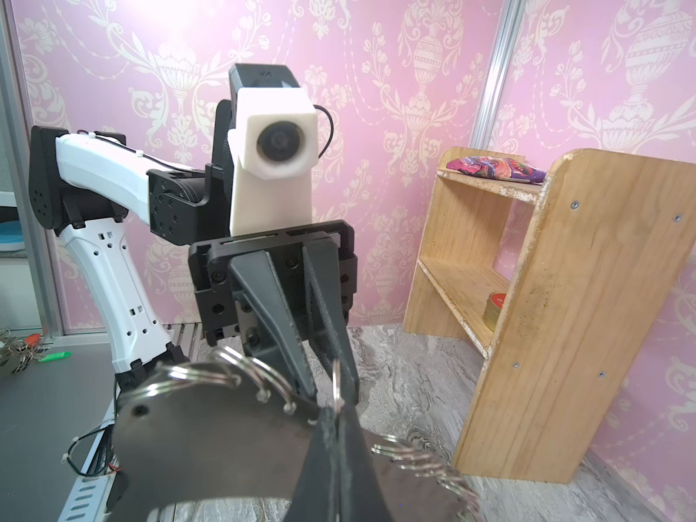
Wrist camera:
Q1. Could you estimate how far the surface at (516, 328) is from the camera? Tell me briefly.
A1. Along the camera's viewing axis, the surface at (516, 328) is 40.7 cm out.

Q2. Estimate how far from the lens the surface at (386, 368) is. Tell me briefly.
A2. From the viewpoint of this photo, the surface at (386, 368) is 70.3 cm away.

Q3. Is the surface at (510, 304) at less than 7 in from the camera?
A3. Nope

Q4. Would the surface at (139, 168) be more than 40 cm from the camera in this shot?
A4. Nope

